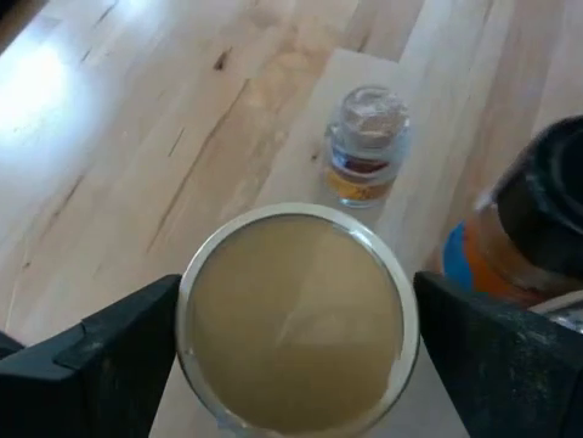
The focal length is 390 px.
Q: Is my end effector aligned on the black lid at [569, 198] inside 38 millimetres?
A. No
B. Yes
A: A
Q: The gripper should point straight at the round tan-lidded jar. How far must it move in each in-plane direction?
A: 0 millimetres right; 3 millimetres down
